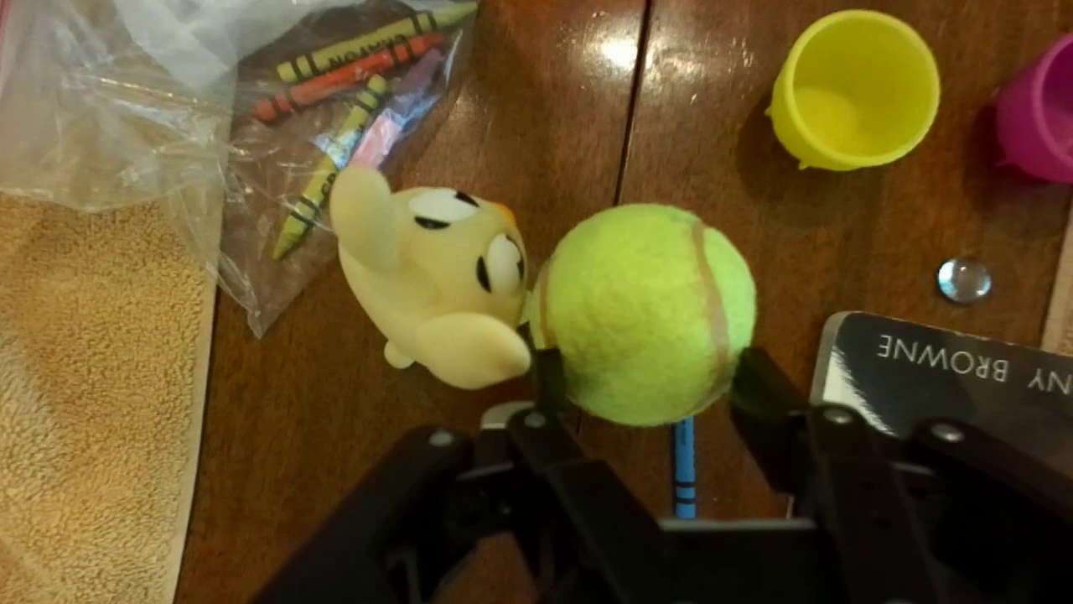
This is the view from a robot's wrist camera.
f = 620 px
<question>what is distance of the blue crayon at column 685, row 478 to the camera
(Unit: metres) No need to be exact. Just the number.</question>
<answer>0.25</answer>
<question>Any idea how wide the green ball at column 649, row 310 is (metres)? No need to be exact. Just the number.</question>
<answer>0.06</answer>
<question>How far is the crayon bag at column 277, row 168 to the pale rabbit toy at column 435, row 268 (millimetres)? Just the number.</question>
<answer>125</answer>
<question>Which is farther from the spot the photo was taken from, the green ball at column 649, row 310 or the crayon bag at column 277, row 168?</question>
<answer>crayon bag</answer>
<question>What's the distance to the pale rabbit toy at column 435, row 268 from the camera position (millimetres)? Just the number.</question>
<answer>159</answer>
